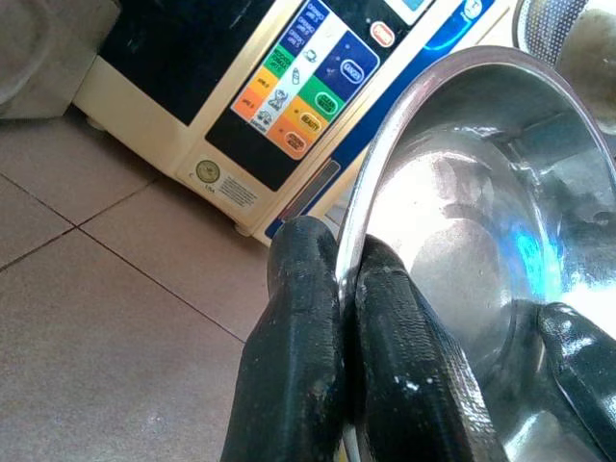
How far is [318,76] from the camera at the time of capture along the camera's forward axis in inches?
11.41

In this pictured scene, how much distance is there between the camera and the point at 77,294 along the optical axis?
0.653 ft

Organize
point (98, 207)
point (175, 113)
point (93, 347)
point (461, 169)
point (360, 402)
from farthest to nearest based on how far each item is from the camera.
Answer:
point (175, 113) → point (98, 207) → point (93, 347) → point (461, 169) → point (360, 402)

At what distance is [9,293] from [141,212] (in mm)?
126

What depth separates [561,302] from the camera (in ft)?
0.558

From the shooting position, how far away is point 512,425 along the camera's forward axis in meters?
0.154

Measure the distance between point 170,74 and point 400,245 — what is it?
0.239 metres

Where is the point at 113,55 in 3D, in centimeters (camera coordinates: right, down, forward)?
(-14.6, -12.9, 28.1)

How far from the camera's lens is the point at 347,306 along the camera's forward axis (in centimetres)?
7.2

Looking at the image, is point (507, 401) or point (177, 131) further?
point (177, 131)

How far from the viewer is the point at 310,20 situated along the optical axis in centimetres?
27.5

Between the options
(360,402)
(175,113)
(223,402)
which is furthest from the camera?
(175,113)

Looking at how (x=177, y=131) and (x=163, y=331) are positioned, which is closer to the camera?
(x=163, y=331)

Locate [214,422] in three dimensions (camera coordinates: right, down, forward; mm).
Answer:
(-51, 100, 200)

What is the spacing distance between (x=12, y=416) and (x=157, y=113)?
22.3 cm

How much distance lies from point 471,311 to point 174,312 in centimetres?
17.3

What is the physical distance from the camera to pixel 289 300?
65 mm

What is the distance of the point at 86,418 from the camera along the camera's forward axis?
0.520 ft

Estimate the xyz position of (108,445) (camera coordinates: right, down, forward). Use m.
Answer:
(-0.083, 0.088, 0.157)

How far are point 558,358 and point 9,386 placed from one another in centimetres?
21.3

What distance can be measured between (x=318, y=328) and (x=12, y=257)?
0.643 feet

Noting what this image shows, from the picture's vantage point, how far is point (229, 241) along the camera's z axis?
0.355m

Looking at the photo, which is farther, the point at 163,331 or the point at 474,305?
the point at 163,331
